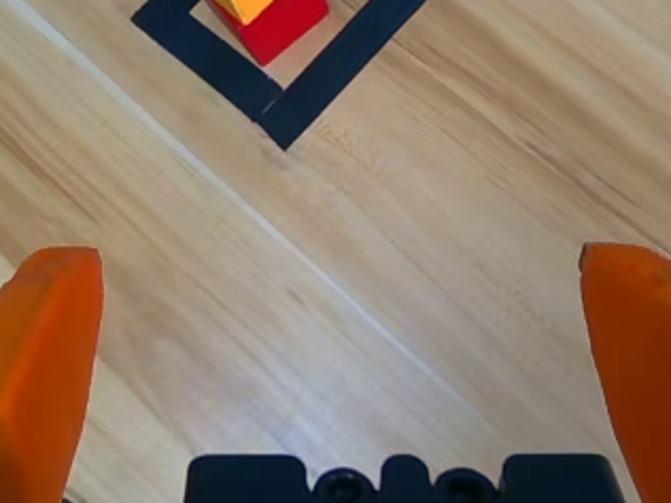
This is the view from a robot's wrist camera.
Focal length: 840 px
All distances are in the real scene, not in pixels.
How far do you reckon pixel (548, 255) is from pixel (325, 444)? Tell me briefly.
roughly 11.6 cm

At what distance from the camera does pixel (173, 389) appear? Tell me briefly.
The camera is 34.7 cm from pixel (173, 389).

Tell me the distance from the viewpoint to pixel (325, 444). Tell me briefly.
Depth: 33.3 cm.

Determine whether pixel (147, 172) is positioned at a distance of less than 17 cm from the camera.
No.

Could you estimate how far pixel (200, 414) is from the camera? Tell me briefly.
34.3 cm or so.

